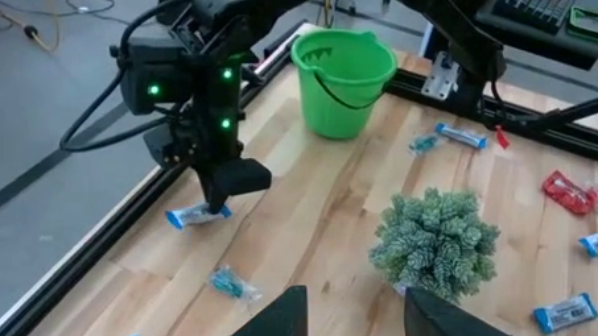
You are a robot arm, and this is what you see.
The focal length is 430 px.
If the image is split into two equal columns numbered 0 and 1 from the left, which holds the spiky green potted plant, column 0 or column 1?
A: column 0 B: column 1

B

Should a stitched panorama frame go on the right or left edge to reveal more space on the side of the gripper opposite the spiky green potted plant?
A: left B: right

A

